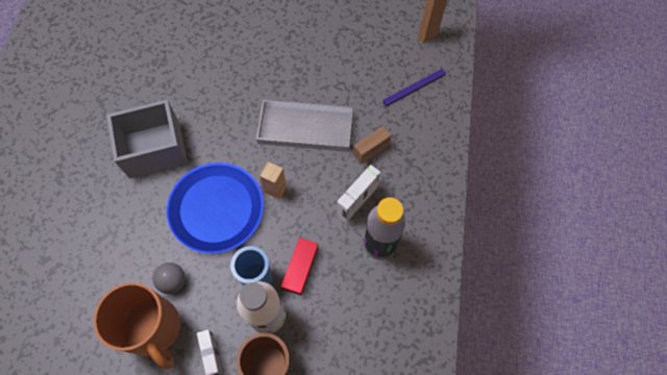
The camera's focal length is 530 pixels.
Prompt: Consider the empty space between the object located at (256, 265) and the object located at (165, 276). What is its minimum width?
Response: 7.4 cm.

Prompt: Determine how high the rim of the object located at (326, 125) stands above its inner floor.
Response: 1.4 cm.

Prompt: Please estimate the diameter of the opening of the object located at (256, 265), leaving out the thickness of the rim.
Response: 4.0 cm.

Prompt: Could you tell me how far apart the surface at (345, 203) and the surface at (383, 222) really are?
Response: 10.2 cm.

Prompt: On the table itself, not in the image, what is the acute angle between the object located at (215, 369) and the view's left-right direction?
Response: 72°.

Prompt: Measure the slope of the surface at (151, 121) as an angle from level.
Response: 90°.

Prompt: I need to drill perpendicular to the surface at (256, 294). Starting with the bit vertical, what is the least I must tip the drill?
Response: 0°.

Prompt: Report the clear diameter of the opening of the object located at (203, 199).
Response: 13.6 cm.

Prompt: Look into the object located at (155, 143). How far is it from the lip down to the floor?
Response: 5.7 cm.

